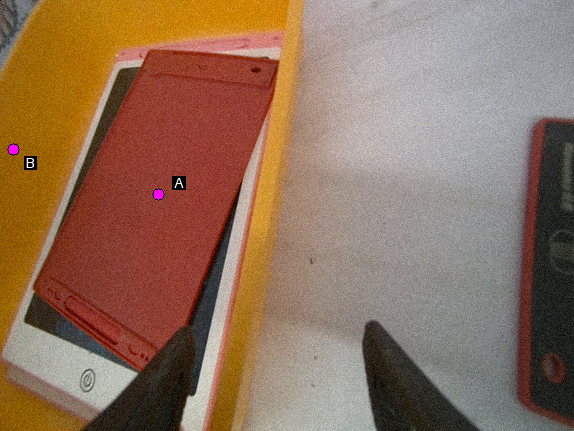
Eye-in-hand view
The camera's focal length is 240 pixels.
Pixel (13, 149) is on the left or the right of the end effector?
Left.

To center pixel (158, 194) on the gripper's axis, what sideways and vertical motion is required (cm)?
Left 8.7 centimeters / up 1.6 centimeters.

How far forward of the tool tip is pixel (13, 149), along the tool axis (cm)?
11.9 centimeters.

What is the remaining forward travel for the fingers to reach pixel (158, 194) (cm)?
9.9 centimeters.

